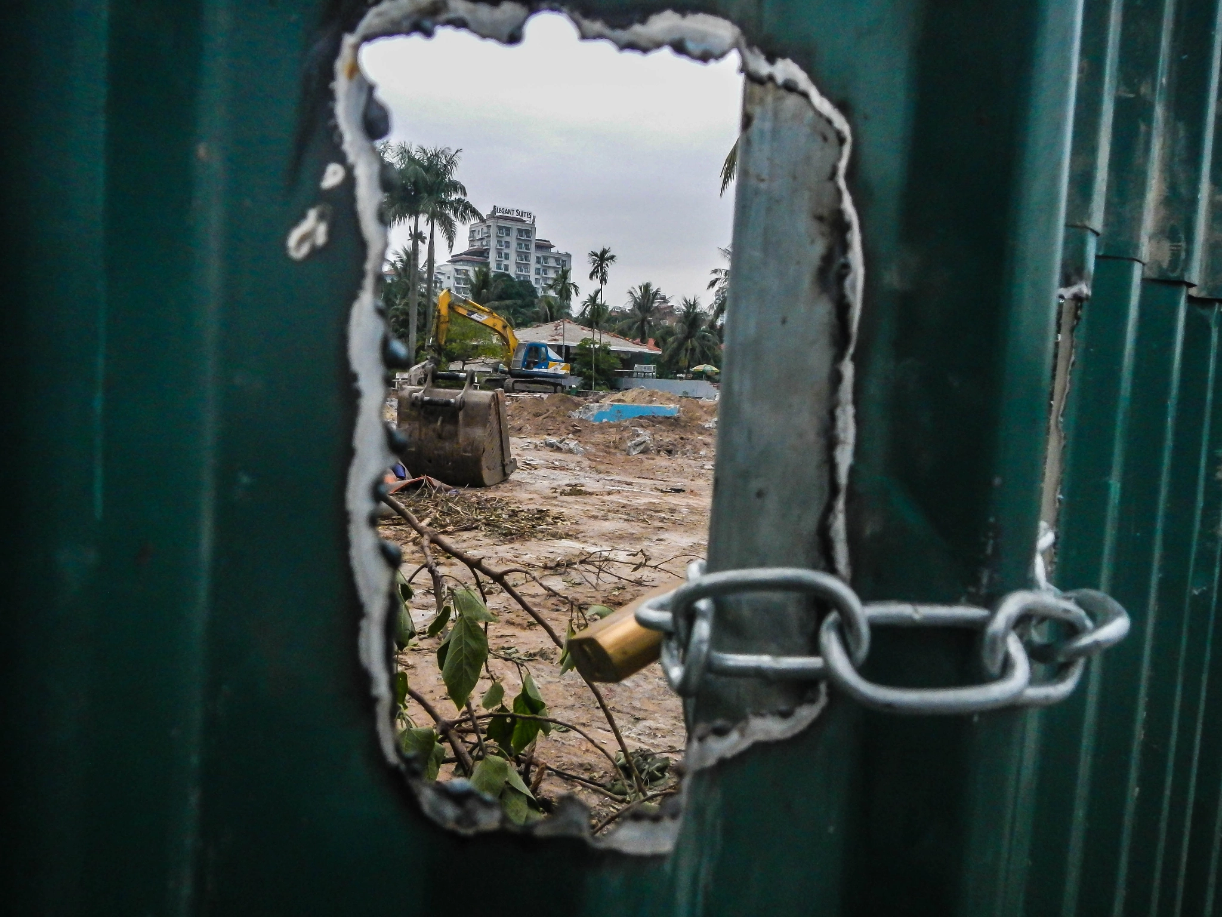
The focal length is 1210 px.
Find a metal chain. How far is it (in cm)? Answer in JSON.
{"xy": [857, 627], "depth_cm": 40.4}
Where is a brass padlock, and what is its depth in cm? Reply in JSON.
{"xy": [617, 643], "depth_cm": 46.2}
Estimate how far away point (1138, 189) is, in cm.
61.6
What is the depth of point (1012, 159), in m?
0.417
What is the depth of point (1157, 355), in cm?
66.1
